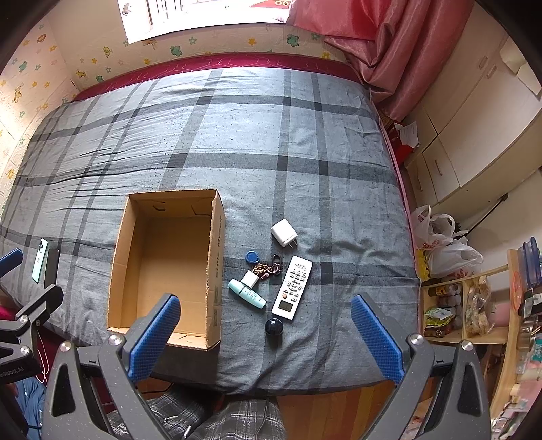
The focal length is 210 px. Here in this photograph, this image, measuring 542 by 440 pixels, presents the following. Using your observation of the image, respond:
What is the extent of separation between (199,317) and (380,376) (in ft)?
1.47

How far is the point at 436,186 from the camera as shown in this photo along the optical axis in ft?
2.88

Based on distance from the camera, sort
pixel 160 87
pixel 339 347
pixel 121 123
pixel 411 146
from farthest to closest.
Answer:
pixel 411 146
pixel 160 87
pixel 121 123
pixel 339 347

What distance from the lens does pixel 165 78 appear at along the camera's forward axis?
2.278 ft

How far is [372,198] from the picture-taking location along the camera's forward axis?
0.52 m

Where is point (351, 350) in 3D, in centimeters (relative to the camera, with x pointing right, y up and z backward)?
(18.8, -25.8, -38.7)

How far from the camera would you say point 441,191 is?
2.754ft

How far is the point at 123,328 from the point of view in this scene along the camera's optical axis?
325 millimetres

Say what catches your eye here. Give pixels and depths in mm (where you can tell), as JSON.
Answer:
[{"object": "small dark ball", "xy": [273, 326], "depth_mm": 381}, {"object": "white charger", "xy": [284, 234], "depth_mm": 464}, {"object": "grey plaid sheet", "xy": [271, 142], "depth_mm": 576}, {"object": "white remote", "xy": [292, 286], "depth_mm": 432}, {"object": "mint tube", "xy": [246, 292], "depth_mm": 418}, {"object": "cluttered wooden shelf", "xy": [467, 311]}]

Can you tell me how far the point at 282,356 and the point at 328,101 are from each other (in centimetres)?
83.1

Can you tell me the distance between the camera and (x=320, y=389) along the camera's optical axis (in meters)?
0.36

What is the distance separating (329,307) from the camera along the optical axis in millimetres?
422

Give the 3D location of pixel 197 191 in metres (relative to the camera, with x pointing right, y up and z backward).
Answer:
(-0.137, 0.086, -0.390)

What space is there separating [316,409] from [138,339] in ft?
3.83

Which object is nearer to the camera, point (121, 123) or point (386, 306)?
point (386, 306)

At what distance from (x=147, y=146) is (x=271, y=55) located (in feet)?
2.83

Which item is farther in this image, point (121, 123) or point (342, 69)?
point (342, 69)

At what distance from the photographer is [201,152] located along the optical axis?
1.834 ft
